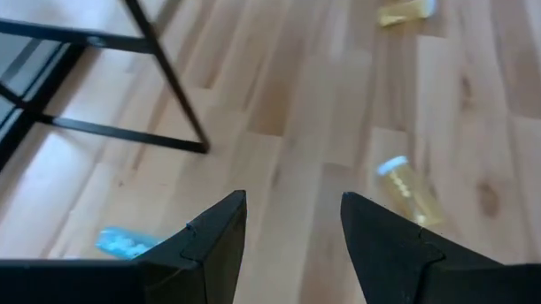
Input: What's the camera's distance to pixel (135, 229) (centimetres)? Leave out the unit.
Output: 25.3
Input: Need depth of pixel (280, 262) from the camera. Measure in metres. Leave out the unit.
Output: 0.235
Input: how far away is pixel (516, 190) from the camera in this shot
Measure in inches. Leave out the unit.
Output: 9.9
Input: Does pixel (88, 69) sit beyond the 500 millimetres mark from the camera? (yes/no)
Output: no
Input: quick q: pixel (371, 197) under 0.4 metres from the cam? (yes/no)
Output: yes
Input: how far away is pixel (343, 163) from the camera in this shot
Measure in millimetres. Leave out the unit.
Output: 272
